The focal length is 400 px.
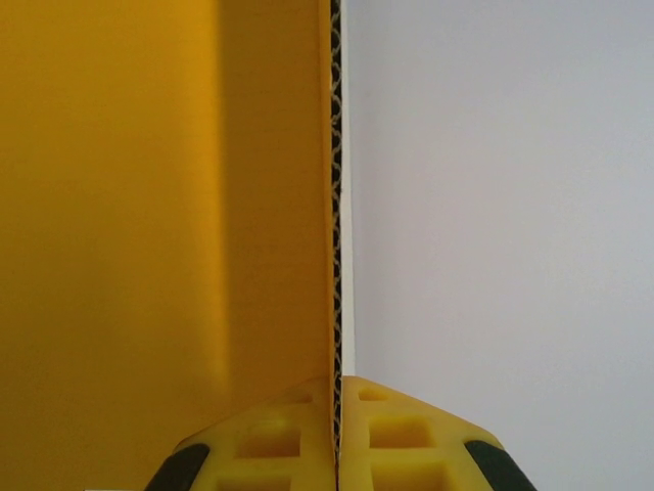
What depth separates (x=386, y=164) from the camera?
45.3 cm

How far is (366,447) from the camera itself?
0.064 meters

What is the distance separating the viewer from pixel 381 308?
1.536 ft

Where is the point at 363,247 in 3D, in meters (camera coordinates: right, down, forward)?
(0.040, 0.003, 0.467)

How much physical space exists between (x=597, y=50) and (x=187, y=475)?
1.566 ft

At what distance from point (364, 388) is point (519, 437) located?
43.8 centimetres

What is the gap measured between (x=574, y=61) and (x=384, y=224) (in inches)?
9.67

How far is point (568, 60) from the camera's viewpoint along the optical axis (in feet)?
1.273

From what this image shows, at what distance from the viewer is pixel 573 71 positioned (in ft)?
1.266

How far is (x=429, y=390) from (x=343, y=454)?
17.33 inches

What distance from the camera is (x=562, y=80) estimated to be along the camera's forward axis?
0.390 m

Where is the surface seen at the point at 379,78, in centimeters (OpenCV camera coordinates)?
(5.7, -18.8, 45.1)

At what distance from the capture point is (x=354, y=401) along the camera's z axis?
7.8 centimetres

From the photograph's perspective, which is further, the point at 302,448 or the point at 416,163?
the point at 416,163

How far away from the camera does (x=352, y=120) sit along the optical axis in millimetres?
462

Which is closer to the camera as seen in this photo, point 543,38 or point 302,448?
point 302,448

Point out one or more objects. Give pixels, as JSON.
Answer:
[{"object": "card", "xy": [153, 206]}]
